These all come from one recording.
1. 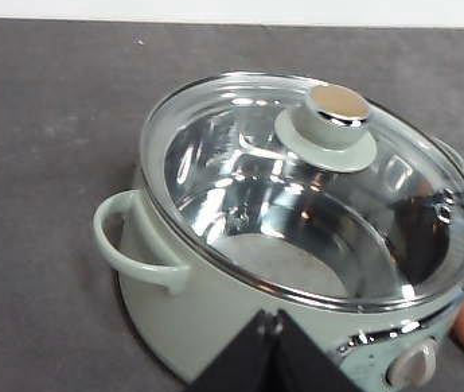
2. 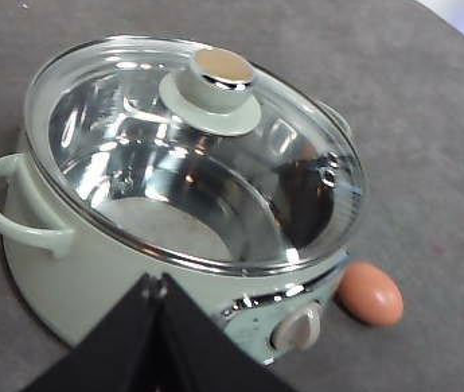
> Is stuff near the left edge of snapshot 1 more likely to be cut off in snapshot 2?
yes
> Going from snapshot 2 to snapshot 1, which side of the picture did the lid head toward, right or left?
right
